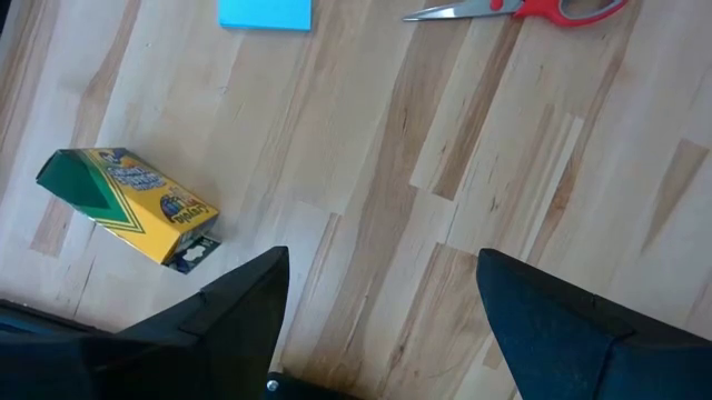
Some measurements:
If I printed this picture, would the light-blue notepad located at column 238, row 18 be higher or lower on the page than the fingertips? higher
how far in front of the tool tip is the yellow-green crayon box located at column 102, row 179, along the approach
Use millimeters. 139 millimeters
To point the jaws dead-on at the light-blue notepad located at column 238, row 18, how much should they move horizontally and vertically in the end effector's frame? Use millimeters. left by 113 millimeters / up by 100 millimeters
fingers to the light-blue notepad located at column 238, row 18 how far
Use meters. 0.285 meters
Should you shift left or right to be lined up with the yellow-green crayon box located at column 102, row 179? left
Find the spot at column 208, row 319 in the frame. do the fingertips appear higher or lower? higher
